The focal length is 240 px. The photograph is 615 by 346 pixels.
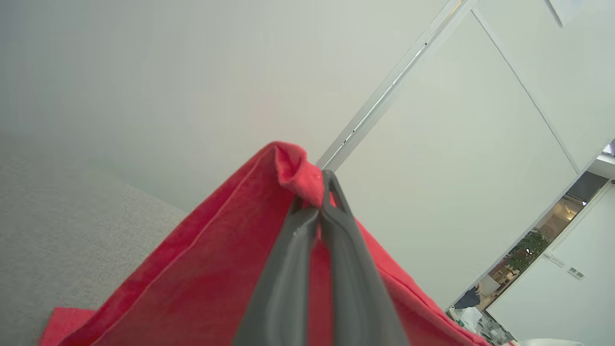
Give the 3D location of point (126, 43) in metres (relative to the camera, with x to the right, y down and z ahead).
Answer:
(-0.437, -0.298, 0.551)

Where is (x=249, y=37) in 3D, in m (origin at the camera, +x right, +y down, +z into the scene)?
(-0.150, -0.336, 0.606)

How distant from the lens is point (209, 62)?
60.8cm

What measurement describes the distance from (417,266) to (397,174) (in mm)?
506

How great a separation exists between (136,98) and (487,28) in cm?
107.4

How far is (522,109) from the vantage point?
2.880ft

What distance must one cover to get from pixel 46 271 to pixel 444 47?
3.256ft

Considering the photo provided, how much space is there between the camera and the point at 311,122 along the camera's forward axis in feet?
2.401

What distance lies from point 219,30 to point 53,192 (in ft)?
1.607

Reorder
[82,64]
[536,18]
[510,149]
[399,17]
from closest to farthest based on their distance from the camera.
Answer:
[82,64] < [399,17] < [536,18] < [510,149]

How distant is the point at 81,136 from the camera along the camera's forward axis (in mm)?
599

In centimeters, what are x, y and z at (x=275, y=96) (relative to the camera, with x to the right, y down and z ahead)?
(-9.1, -20.1, 67.8)

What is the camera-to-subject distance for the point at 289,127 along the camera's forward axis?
72.2 cm

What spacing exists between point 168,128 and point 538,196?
1.573 m

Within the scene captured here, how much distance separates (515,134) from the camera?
0.912 m

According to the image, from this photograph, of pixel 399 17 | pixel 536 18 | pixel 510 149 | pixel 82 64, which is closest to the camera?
pixel 82 64

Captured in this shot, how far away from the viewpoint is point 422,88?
0.769 meters

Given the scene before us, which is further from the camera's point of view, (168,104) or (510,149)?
(510,149)

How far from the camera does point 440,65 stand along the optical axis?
2.462ft

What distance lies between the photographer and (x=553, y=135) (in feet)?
3.147

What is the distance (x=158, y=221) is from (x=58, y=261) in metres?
0.152

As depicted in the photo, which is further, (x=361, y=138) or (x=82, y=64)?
(x=361, y=138)
